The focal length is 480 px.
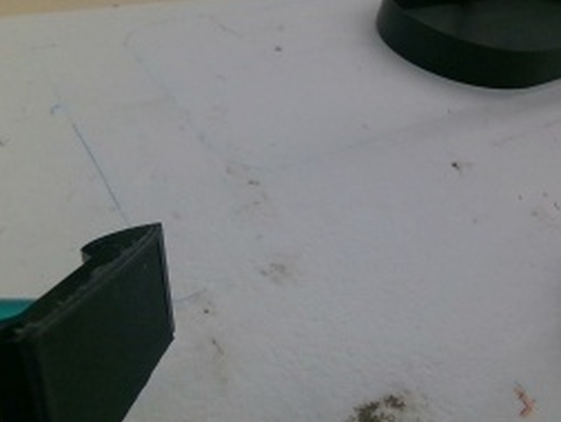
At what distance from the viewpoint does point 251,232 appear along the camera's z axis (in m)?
0.22

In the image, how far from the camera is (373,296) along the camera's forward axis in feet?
0.65

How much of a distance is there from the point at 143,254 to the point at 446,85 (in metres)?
0.30

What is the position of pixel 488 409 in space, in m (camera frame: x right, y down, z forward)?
(0.076, 0.072, 0.165)

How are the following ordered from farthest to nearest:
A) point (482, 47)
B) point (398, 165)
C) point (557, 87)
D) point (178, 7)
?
point (178, 7) > point (557, 87) > point (482, 47) > point (398, 165)

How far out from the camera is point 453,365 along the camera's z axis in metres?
0.18

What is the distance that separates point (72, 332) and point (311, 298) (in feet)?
0.45

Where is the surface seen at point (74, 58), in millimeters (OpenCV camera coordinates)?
(-125, -93, 316)

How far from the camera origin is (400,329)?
0.19 metres

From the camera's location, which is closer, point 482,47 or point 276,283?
point 276,283

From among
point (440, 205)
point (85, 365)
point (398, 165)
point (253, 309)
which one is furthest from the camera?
point (398, 165)

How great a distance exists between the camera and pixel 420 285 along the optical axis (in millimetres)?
204

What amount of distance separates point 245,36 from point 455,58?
0.15 meters

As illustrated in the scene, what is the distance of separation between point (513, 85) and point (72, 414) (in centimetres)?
35.5

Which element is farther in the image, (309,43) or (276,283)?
(309,43)

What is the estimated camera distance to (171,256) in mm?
209

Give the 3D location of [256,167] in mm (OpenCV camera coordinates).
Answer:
(-12, -22, 254)

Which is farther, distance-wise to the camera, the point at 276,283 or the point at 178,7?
the point at 178,7

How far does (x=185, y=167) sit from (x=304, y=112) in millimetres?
85

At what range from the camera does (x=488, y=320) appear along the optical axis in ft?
0.63

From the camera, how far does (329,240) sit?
0.22 m

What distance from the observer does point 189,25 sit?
14.27 inches
